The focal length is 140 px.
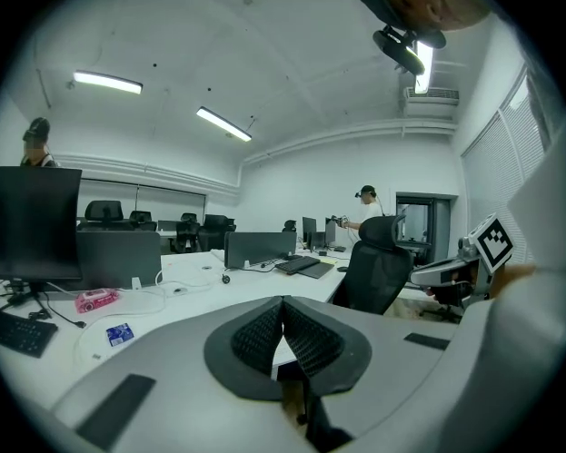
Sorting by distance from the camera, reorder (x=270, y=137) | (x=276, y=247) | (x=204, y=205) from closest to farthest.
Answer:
1. (x=276, y=247)
2. (x=270, y=137)
3. (x=204, y=205)

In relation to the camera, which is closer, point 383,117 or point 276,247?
point 276,247

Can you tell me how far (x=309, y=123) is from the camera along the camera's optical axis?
2596 mm

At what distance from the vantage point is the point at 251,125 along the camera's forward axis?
268.4cm

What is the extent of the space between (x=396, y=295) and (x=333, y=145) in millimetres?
2943

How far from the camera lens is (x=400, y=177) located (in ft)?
6.067

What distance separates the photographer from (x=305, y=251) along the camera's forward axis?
167.0 cm

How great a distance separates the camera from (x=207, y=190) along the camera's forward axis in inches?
130.83

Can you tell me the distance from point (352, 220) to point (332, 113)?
214.6 centimetres

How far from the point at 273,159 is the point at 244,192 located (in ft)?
4.145

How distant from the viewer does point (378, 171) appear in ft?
6.749

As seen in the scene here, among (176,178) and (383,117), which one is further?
(176,178)

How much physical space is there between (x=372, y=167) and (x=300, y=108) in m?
1.778

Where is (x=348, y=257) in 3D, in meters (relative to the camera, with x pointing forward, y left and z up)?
(1.461, -0.746, -0.350)

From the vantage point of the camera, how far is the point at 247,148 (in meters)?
3.517

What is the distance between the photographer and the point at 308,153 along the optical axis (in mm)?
2840

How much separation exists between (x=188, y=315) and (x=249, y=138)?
2982 millimetres

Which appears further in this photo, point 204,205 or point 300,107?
point 204,205

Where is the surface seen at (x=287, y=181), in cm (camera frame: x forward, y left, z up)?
(312.4, -10.6, 106.2)

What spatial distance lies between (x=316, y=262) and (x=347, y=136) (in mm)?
2355

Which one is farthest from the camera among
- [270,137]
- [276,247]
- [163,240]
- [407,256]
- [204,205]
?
[204,205]

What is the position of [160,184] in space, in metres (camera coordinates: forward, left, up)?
(2.497, 2.837, 0.990)

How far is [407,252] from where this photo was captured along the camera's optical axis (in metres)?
0.398
